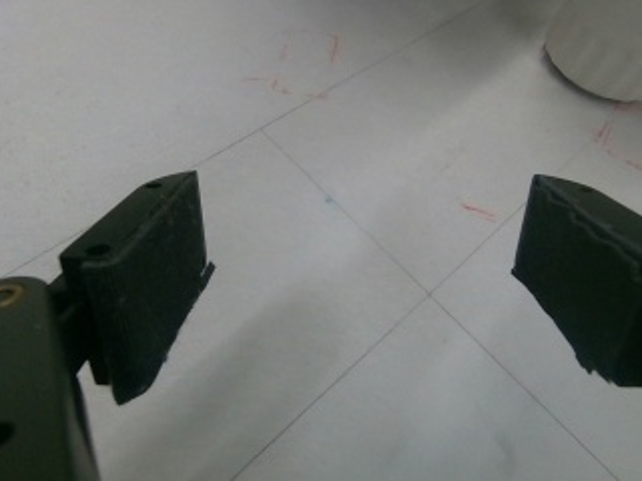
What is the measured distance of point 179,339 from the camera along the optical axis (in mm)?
131

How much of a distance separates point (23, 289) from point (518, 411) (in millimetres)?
130

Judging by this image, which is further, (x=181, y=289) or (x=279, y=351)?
(x=279, y=351)

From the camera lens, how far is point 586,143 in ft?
0.615

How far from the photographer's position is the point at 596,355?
0.081m

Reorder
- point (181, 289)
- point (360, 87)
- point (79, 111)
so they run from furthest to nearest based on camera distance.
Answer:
1. point (360, 87)
2. point (79, 111)
3. point (181, 289)

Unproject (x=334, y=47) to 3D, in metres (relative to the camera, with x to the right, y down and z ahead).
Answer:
(0.006, -0.091, 0.204)

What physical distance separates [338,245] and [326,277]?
13 mm

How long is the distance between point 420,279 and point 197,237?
0.267 feet

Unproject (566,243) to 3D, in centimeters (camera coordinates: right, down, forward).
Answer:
(5.0, 0.1, 8.6)

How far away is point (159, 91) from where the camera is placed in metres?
0.181

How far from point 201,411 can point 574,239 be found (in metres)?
0.103

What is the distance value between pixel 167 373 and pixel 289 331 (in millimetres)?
37

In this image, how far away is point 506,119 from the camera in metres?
0.191

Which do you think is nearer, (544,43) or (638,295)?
(638,295)

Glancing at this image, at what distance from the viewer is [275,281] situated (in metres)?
0.143

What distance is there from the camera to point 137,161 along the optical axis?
162mm

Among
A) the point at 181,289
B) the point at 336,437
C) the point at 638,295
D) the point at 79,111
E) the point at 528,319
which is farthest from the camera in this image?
the point at 79,111

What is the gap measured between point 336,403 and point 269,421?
0.019m

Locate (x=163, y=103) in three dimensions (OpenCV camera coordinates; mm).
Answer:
(-64, -56, 178)

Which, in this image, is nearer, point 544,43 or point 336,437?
point 336,437

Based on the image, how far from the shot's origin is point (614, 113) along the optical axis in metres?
0.198

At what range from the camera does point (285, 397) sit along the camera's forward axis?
12.6 cm
